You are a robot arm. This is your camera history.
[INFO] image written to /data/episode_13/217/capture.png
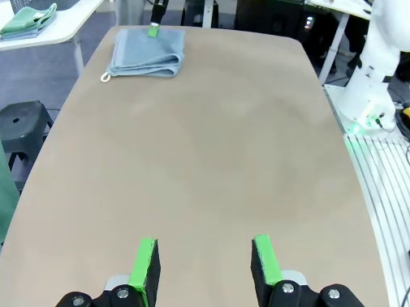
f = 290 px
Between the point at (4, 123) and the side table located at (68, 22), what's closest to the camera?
The side table located at (68, 22) is closer.
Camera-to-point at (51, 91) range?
2057 millimeters, roughly.
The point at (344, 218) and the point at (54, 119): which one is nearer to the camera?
The point at (344, 218) is nearer.
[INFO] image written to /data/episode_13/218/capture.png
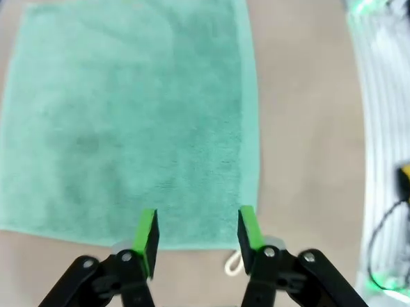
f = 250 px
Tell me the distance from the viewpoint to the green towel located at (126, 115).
I'd say 278 millimeters.
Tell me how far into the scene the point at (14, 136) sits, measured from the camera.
That's 270 millimeters.
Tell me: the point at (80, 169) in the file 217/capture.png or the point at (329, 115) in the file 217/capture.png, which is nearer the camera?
I'd say the point at (80, 169) in the file 217/capture.png.
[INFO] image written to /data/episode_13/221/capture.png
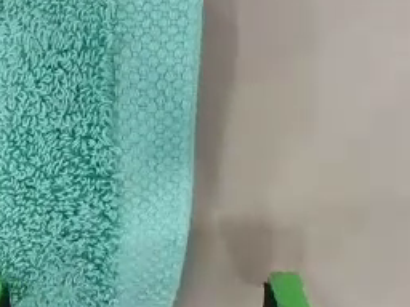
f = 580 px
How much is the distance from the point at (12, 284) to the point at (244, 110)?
approx 78 millimeters
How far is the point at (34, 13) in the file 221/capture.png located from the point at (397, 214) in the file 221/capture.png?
Just about 109 millimeters.
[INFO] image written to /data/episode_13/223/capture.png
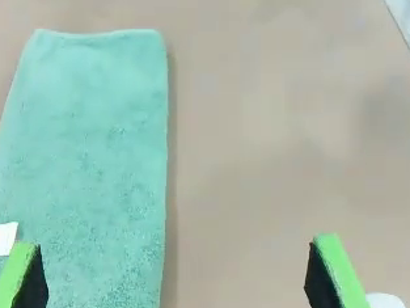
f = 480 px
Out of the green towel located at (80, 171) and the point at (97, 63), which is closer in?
That would be the green towel located at (80, 171).
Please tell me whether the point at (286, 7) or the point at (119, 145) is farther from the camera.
The point at (286, 7).
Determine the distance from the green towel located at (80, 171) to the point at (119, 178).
Approximately 39 millimeters.
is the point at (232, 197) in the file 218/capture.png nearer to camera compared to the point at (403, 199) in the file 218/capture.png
yes
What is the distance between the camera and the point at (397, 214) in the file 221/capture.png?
It's about 156 millimeters away.
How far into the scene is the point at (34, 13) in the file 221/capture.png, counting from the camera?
Somewhere near 129 millimeters.
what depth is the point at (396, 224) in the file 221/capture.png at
157 millimeters, roughly.
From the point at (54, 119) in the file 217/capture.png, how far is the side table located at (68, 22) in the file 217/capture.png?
Roughly 1109 millimeters in a straight line.
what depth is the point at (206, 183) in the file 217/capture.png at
Roughly 474 millimeters from the viewpoint.
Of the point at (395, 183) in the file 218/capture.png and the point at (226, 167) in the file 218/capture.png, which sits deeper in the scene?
The point at (395, 183) in the file 218/capture.png lies farther out.
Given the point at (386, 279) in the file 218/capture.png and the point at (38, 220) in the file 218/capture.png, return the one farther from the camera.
The point at (386, 279) in the file 218/capture.png is the farther one.
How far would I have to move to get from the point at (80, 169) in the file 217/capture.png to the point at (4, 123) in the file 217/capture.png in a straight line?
My estimate is 1067 millimeters.
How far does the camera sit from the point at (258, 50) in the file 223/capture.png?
I'd say 569 millimeters.
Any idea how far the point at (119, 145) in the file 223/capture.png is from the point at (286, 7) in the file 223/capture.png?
Approximately 328 millimeters.
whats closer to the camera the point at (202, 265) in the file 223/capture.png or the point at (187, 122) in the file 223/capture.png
That would be the point at (202, 265) in the file 223/capture.png.
